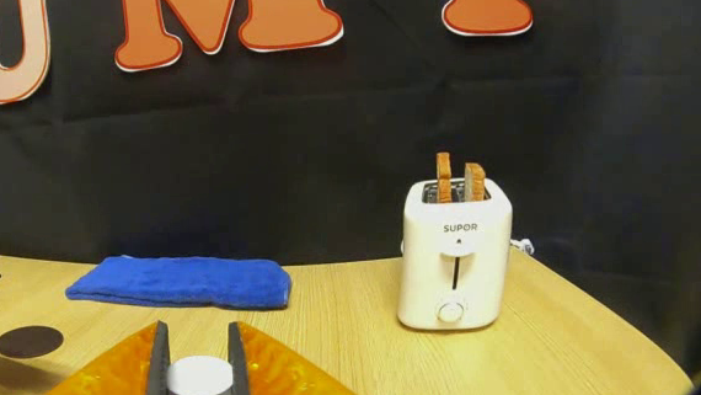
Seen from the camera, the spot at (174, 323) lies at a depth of 16.7 in.
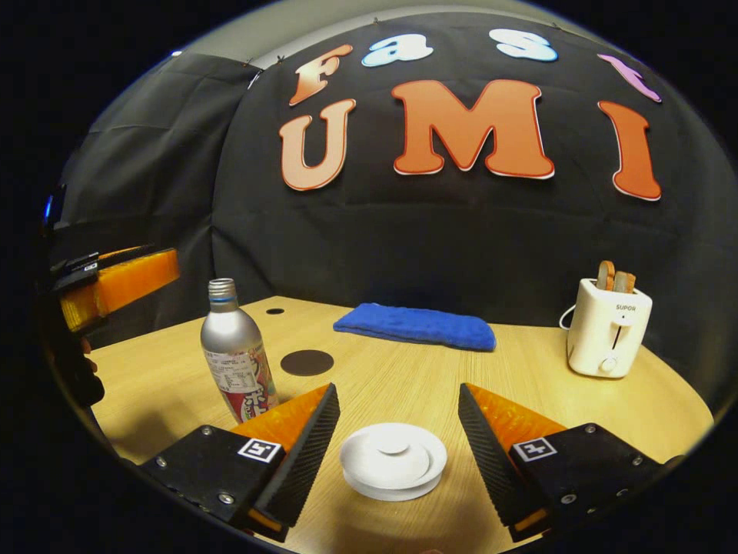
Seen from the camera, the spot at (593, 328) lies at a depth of 8.7 in.
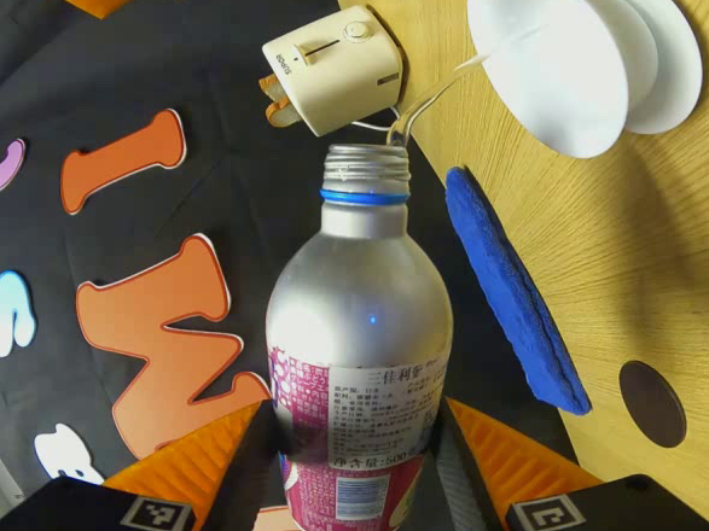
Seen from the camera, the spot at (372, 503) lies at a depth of 4.6 in.
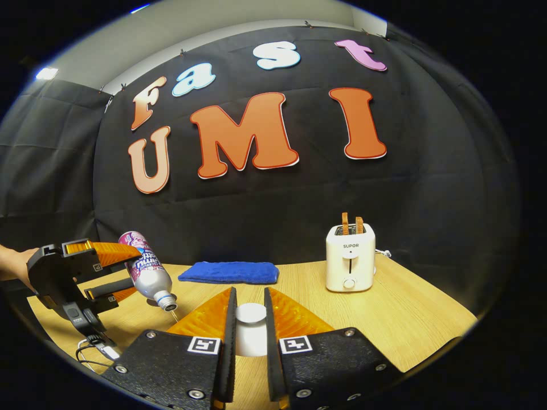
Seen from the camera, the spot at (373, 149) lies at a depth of 18.0 in.
